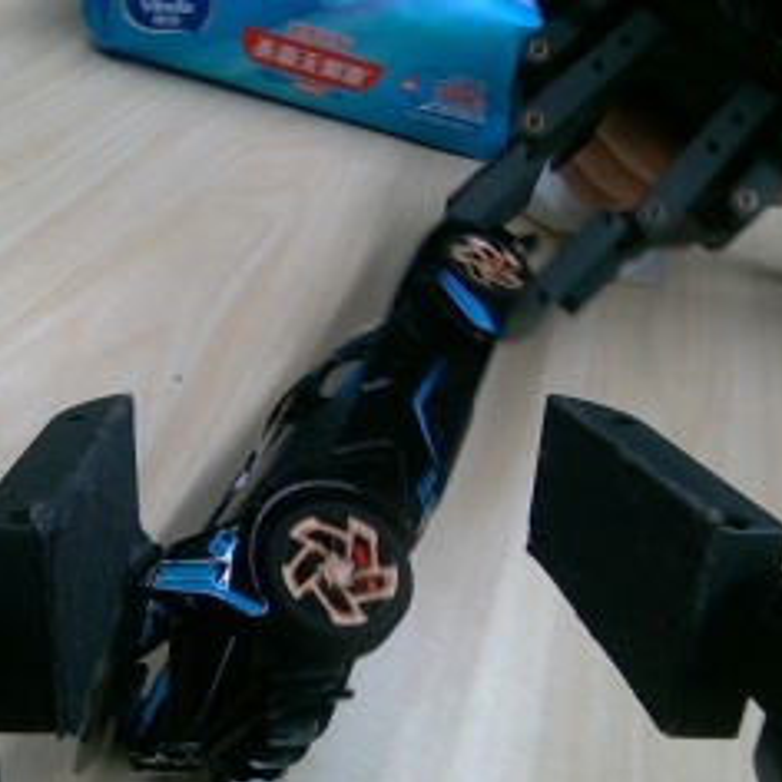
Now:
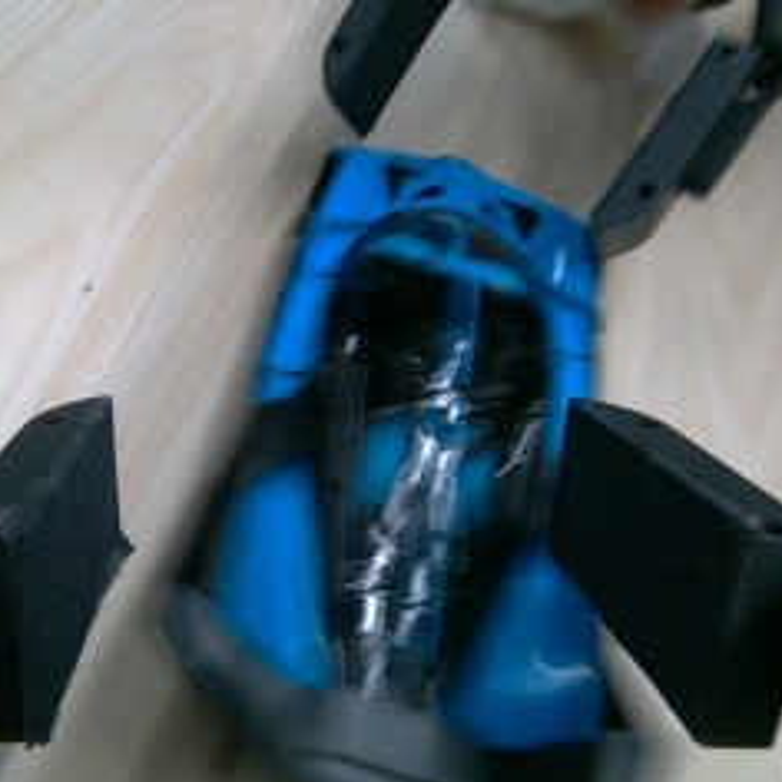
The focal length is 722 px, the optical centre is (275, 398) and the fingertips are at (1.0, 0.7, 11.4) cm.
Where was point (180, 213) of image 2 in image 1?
[252, 325]
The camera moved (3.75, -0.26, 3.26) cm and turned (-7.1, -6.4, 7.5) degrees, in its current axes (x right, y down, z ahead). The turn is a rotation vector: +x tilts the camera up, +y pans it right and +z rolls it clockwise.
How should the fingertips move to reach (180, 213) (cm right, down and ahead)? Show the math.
Match in image 1: (252, 325)
Lens distortion: small
Without the rotation = (252, 325) rotated by (7.1, 6.4, -7.5) degrees = (317, 231)
Shift in x = 317 - 180 = 137 px
Pixels from centre = 317 - 275 = 42 px
Depth = (focal length × move right - pixels from centre × move ahead) / shift = (722 × 3.75 - 42 × 3.26) / 137 = (2707.5 - 136.92) / 137 = 2570.58 / 137 = 18.8 cm
Right of the camera = (x - centre x) × depth / focal length = (180 - 275) × 18.8 / 722 = -2.5 cm
Down from the camera = (y - centre y) × depth / focal length = (213 - 398) × 18.8 / 722 = -4.8 cm
Offset = (right, down, depth) - fingertips = (-2.5, -4.8, 18.8) - (1.0, 0.7, 11.4) = (-3.5, -5.5, 7.4) cm
Between the fingers? no
